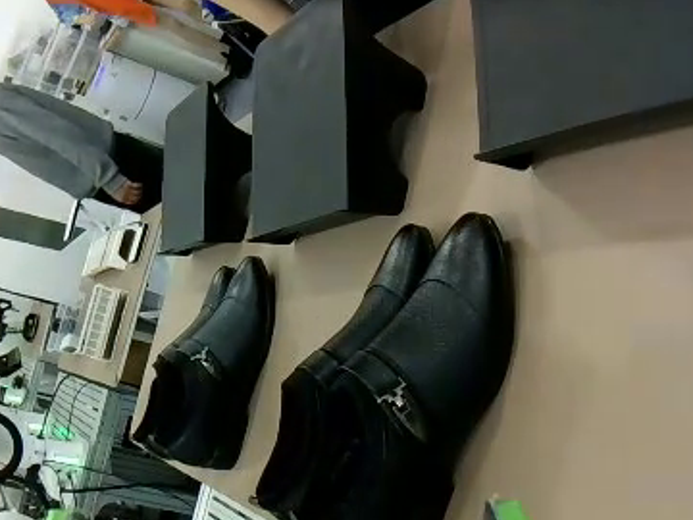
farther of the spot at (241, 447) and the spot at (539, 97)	spot at (241, 447)
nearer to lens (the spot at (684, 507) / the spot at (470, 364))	spot at (684, 507)
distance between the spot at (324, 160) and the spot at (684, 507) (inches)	18.5
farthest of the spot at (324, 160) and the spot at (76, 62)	spot at (76, 62)
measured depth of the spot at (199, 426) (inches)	30.4
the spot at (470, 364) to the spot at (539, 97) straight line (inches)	7.5
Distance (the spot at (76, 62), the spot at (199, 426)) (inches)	198.1
